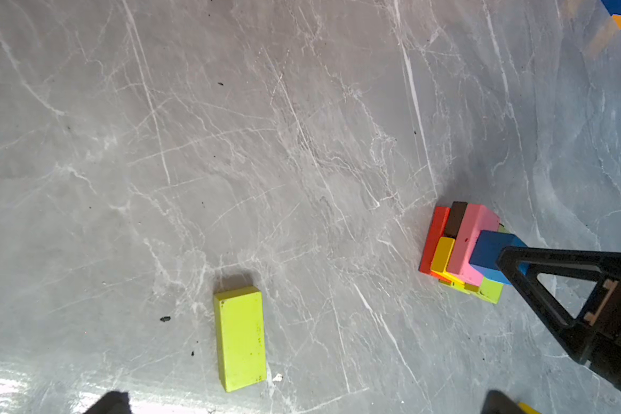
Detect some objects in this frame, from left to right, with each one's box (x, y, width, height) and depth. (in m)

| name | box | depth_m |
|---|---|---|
| yellow block | [213, 286, 54, 106] | 0.244 |
| red block | [419, 206, 31, 70] | 0.331 |
| yellow block | [430, 236, 34, 54] | 0.316 |
| pink block | [447, 203, 53, 83] | 0.302 |

